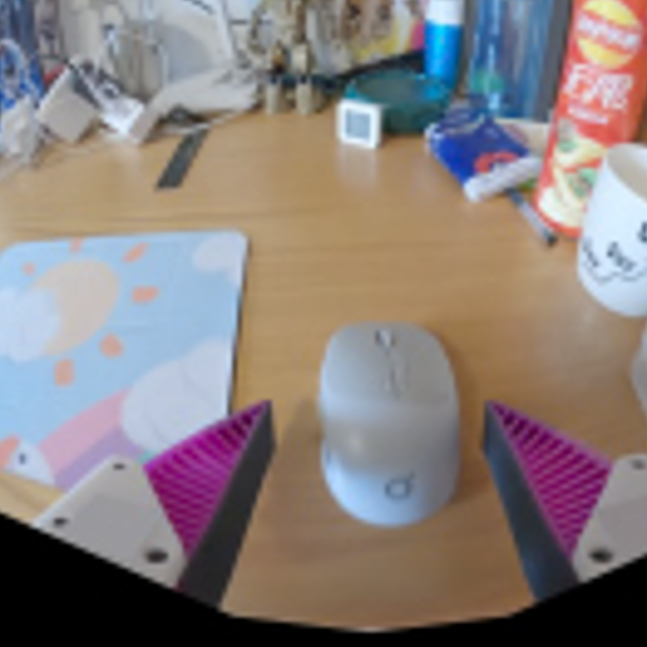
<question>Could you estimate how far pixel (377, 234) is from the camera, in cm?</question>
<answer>31.2</answer>
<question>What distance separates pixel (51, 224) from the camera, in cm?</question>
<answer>34.8</answer>
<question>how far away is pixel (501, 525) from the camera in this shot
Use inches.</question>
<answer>6.8</answer>
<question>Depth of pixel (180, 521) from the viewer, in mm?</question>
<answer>89</answer>
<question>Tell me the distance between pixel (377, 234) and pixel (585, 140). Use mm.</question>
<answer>167</answer>
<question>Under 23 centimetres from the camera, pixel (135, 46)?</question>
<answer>no</answer>
